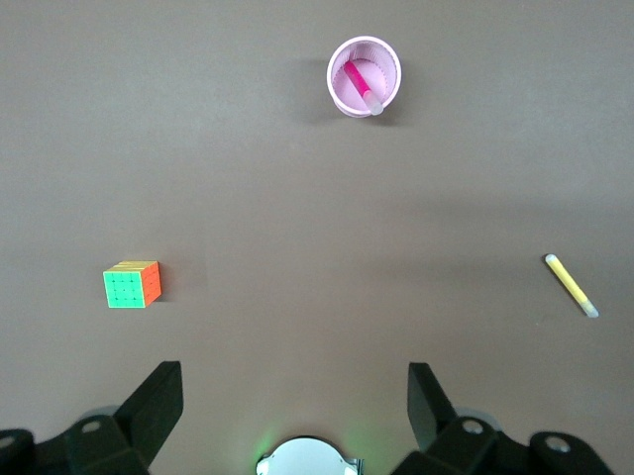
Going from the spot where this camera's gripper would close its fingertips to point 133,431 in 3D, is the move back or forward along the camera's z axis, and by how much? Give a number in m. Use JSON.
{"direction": "back", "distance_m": 0.050}

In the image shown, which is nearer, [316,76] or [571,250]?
[316,76]

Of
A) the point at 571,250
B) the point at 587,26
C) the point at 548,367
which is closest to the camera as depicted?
the point at 587,26

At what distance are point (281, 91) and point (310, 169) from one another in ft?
0.397

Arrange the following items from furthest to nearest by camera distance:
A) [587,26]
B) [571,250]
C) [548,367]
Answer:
[548,367], [571,250], [587,26]

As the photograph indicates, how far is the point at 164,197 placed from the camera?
0.609 m

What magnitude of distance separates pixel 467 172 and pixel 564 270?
0.722ft

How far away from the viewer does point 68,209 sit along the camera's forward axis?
2.036 feet

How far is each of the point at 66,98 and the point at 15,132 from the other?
0.103 meters

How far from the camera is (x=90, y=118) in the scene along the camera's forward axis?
0.584 m

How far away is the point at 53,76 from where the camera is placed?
0.572 m

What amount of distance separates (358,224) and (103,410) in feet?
1.929

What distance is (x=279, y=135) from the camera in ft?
1.896

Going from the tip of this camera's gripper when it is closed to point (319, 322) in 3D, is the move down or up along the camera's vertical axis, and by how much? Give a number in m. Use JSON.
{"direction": "down", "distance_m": 0.073}

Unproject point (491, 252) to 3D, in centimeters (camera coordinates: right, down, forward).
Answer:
(27.2, 1.8, 60.5)

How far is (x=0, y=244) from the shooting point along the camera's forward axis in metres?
0.640

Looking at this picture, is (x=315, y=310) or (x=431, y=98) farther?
(x=315, y=310)

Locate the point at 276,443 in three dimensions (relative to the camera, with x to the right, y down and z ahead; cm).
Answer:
(-8.1, 37.8, 71.3)

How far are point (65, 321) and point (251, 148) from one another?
452mm

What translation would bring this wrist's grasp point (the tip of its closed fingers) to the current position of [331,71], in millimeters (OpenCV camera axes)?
(24, -269, 300)

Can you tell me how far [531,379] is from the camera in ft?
2.143

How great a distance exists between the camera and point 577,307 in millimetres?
619

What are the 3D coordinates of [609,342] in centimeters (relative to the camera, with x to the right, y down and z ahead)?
(48.0, 16.8, 63.0)

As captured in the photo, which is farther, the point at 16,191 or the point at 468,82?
the point at 16,191

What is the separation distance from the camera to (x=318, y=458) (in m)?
0.697

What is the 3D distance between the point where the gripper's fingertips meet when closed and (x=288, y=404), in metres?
0.576

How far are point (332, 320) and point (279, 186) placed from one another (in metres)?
0.238
